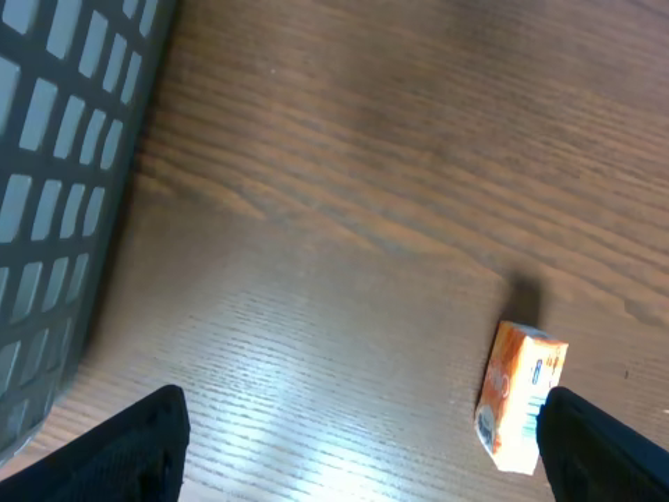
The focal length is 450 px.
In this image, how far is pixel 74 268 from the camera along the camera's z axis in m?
0.24

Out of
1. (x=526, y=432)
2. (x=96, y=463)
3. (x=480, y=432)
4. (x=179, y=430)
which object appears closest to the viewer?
(x=96, y=463)

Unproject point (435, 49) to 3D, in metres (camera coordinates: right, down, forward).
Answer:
(0.065, -0.129, 0.286)

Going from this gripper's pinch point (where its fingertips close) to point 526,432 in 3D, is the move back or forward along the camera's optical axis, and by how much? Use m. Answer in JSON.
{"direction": "forward", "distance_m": 0.143}

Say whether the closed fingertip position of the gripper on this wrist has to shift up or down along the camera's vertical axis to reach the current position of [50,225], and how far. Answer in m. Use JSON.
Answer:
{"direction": "up", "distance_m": 0.045}

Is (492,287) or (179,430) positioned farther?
(492,287)

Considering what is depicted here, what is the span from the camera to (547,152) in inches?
11.21

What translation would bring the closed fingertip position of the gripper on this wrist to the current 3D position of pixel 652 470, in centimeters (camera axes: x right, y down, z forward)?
(3.9, -0.4, -3.6)

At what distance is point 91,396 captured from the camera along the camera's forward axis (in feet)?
0.99

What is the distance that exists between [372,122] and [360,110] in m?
0.01

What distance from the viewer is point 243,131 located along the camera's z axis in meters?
0.29

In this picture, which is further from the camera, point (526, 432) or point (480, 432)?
point (480, 432)

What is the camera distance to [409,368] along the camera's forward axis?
0.960 ft

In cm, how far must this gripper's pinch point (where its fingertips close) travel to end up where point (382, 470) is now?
23.1

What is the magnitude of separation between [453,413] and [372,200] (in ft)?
0.49

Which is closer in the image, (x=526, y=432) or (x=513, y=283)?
(x=526, y=432)

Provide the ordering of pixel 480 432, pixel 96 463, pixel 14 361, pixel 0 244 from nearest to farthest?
1. pixel 96 463
2. pixel 0 244
3. pixel 14 361
4. pixel 480 432

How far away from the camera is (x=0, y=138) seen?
0.520ft

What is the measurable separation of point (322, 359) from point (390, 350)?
4.5 cm

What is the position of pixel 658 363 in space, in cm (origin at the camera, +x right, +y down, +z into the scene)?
(21.5, 7.5, 28.6)

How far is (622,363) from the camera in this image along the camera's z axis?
0.29 meters

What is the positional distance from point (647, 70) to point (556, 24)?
0.218 ft

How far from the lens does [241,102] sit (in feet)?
0.96

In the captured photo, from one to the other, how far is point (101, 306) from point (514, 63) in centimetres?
30.9

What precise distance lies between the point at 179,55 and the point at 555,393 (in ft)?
0.96

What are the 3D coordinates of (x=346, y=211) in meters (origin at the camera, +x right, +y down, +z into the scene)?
(0.008, -0.025, 0.291)

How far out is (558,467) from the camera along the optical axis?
0.277 ft
